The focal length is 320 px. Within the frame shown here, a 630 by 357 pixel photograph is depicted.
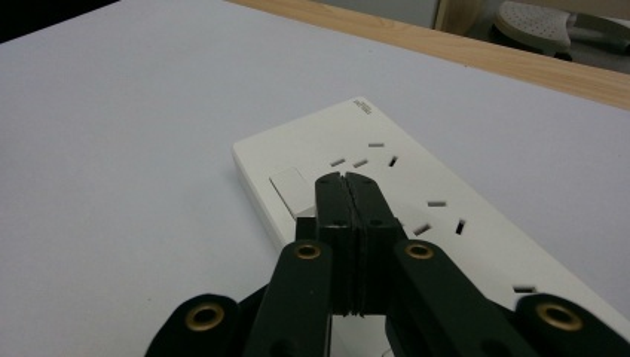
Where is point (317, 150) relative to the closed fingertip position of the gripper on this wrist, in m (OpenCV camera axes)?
(-0.007, -0.020, 0.051)

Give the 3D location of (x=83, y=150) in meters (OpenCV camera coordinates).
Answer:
(-0.152, -0.018, 0.212)

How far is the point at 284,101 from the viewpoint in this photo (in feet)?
0.779

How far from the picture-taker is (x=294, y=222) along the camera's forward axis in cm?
13.5

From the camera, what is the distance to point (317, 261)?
0.067 metres

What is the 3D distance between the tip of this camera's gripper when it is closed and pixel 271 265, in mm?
58

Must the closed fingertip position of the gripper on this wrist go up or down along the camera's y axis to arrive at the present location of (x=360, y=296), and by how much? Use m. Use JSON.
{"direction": "down", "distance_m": 0.022}

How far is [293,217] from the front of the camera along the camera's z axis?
137 millimetres

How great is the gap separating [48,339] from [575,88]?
0.377 m

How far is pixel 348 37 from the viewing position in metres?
0.301

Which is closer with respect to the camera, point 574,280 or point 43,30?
point 574,280

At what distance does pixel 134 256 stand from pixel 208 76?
16.6 cm

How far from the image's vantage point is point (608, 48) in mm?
1479

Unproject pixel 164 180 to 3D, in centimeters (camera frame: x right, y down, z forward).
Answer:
(-8.8, 0.2, 19.0)

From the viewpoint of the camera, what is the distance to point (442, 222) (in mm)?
131

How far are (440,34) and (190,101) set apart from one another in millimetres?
265

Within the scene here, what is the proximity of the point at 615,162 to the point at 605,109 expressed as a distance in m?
0.054

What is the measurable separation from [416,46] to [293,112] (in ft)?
0.575

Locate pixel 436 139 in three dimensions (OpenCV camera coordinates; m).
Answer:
(0.076, -0.024, 0.202)

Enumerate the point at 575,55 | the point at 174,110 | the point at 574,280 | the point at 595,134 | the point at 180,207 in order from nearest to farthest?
1. the point at 574,280
2. the point at 180,207
3. the point at 595,134
4. the point at 174,110
5. the point at 575,55

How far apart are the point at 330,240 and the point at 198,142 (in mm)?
161

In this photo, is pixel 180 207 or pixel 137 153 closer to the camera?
pixel 180 207

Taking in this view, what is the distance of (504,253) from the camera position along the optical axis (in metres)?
0.120

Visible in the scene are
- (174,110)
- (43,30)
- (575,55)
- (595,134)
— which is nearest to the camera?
(595,134)

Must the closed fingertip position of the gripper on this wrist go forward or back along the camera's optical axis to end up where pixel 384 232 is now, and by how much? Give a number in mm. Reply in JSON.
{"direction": "back", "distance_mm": 36}

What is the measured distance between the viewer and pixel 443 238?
12.6cm

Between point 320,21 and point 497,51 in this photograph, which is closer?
point 497,51
